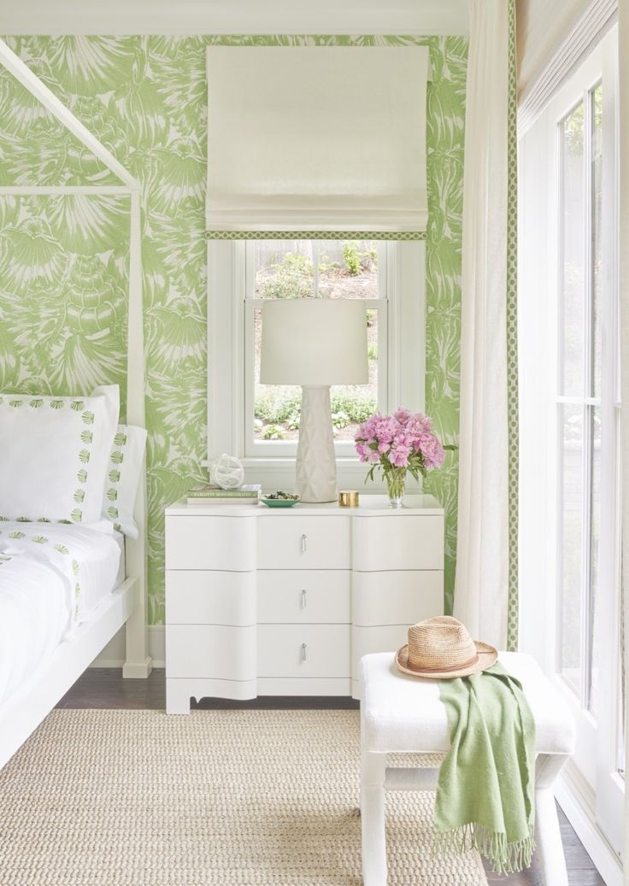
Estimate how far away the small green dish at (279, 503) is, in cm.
307.8
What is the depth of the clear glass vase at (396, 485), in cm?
307.8
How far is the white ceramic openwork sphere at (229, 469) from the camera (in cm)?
321.1
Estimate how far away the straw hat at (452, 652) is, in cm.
198.9
